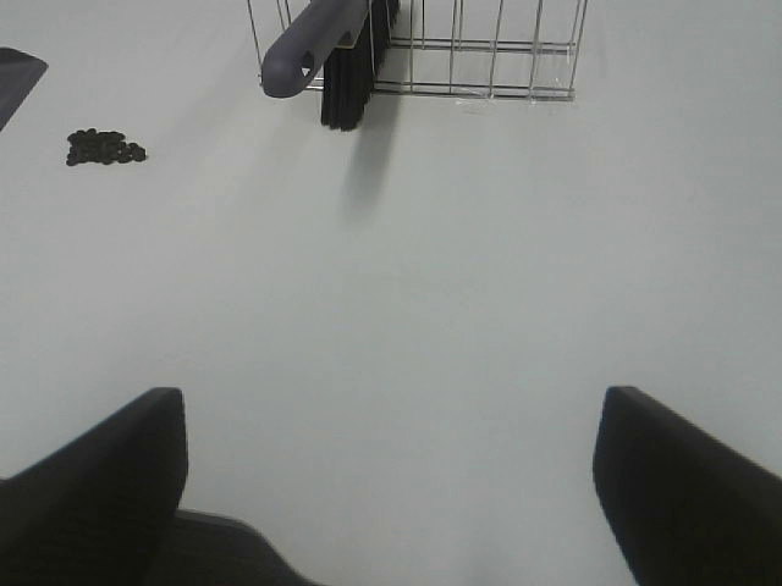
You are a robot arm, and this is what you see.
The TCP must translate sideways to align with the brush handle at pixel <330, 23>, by 3.6 cm left.
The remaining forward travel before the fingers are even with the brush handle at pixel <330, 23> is 37.0 cm.
